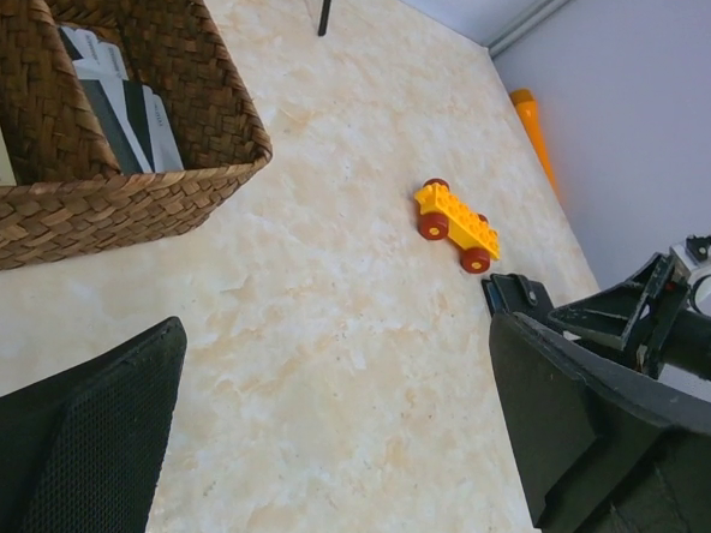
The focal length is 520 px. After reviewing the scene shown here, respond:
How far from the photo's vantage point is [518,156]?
78.4cm

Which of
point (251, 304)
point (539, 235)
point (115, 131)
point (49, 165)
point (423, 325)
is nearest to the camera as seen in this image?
point (49, 165)

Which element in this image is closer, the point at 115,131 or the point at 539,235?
the point at 115,131

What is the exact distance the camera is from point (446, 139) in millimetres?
627

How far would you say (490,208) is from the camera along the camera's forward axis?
0.636 meters

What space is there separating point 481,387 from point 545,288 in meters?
0.190

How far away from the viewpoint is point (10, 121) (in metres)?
0.246

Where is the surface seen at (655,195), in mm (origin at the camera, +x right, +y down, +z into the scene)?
(453, -108, 786)

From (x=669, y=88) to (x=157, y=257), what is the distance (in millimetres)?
792

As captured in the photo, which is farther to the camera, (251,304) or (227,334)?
(251,304)

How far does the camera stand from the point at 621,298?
49.0cm

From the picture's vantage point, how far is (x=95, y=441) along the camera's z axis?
9.1cm

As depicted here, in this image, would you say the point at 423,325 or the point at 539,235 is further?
the point at 539,235

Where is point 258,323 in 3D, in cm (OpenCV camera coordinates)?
(-6.0, 3.5, 32.3)

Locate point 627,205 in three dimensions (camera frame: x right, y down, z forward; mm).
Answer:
(424, -95, 812)

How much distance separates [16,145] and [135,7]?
0.127 metres

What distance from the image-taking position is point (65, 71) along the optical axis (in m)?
0.205

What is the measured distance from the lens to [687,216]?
0.760 metres

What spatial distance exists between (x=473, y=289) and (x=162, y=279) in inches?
13.00

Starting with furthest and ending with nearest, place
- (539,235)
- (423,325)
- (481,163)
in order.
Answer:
(539,235)
(481,163)
(423,325)

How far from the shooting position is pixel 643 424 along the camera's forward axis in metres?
0.077

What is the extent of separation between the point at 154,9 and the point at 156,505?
0.277m

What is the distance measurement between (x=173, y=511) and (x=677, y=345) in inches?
15.63
